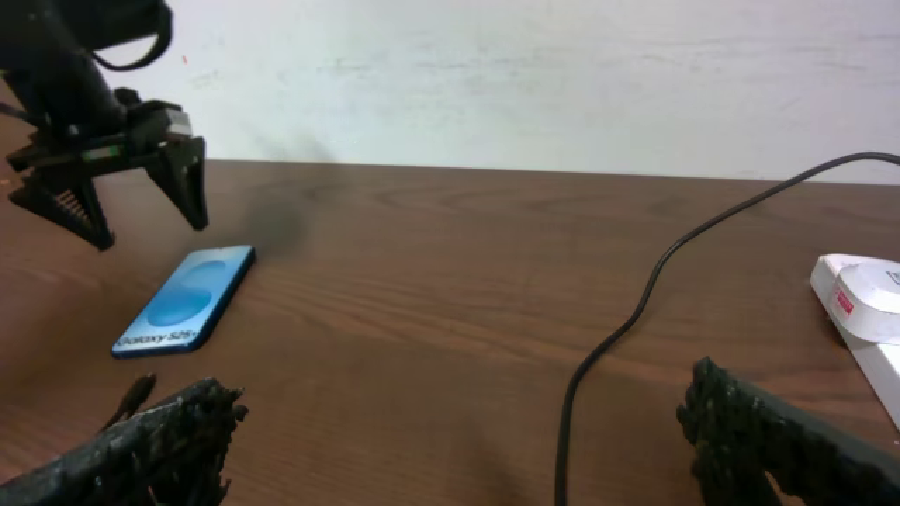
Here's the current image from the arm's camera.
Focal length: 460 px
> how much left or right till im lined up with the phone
Best guess: 0.233 metres left.
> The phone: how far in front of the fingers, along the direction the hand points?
0.246 metres more.
